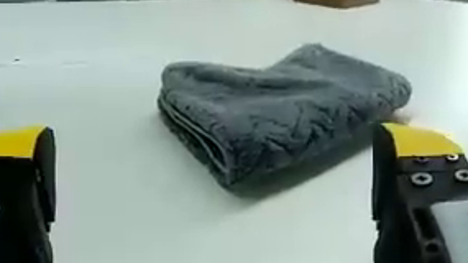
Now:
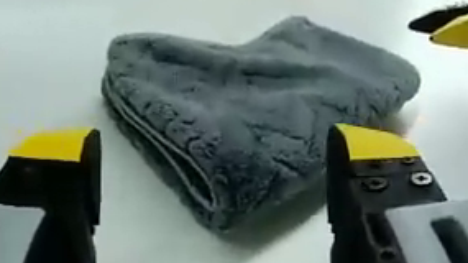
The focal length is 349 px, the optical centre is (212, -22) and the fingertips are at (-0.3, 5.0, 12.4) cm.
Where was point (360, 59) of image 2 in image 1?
[360, 75]
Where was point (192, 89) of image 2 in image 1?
[220, 98]
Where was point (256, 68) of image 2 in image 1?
[268, 82]
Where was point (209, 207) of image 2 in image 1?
[223, 169]
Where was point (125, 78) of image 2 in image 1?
[173, 92]
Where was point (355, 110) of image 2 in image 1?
[335, 111]
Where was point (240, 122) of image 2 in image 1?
[247, 117]
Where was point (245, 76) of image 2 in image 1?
[259, 88]
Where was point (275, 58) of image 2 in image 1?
[285, 76]
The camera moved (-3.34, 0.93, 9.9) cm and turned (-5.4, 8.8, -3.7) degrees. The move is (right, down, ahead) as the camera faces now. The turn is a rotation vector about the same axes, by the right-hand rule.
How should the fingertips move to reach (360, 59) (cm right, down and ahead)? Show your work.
Same point in image 1: (360, 75)
Lens distortion: significant, but it mostly cancels in the depth
With the camera's turn undone = (360, 75) rotated by (5.4, -8.8, 3.7) degrees = (293, 44)
Disparity in x = 293 - 360 = -67 px
Pixels from centre = 293 - 212 = 81 px
Depth = (focal length · move right - pixels from centre · move ahead) / disparity = (349 · (-3.34) - 81 · 9.9) / (-67) = (-1165.66 - 801.9) / (-67) = -1967.56 / (-67) = 29.4 cm
Right of the camera ≈ 13.6 cm
Down from the camera ≈ 7.5 cm
Offset = (right, down, depth) - fingertips = (13.6, 7.5, 29.4) - (-0.3, 5.0, 12.4) = (13.9, 2.5, 17.0) cm
Would closing now pinch that exact spot? no
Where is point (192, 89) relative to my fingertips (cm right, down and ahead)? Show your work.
Same point in image 1: (220, 98)
Lens distortion: small
With the camera's turn undone = (220, 98) rotated by (5.4, -8.8, 3.7) degrees = (160, 62)
Disparity in x = 160 - 192 = -32 px
Pixels from centre = 160 - 212 = -52 px
Depth = (focal length · move right - pixels from centre · move ahead) / disparity = (349 · (-3.34) - (-52) · 9.9) / (-32) = (-1165.66 - (-514.8)) / (-32) = -650.86 / (-32) = 20.3 cm
Right of the camera ≈ -1.2 cm
Down from the camera ≈ 6.7 cm
Offset = (right, down, depth) - fingertips = (-1.2, 6.7, 20.3) - (-0.3, 5.0, 12.4) = (-0.9, 1.7, 7.9) cm
Would closing now pinch that exact spot? no
